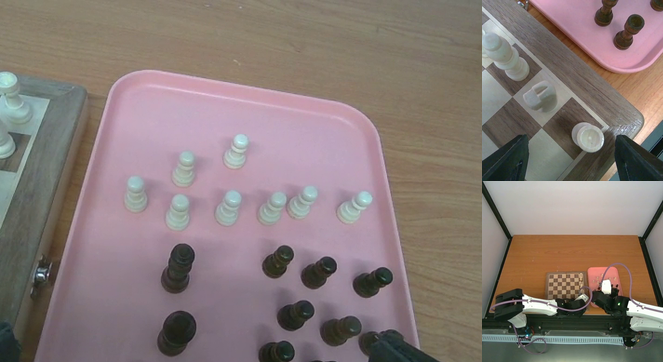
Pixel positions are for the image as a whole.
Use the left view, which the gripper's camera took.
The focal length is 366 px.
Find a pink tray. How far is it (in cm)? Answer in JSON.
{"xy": [127, 353], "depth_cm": 20.6}
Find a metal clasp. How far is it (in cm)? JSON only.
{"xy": [40, 274], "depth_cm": 20.7}
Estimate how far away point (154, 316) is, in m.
0.218
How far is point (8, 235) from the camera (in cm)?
20.7
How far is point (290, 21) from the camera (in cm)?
37.8
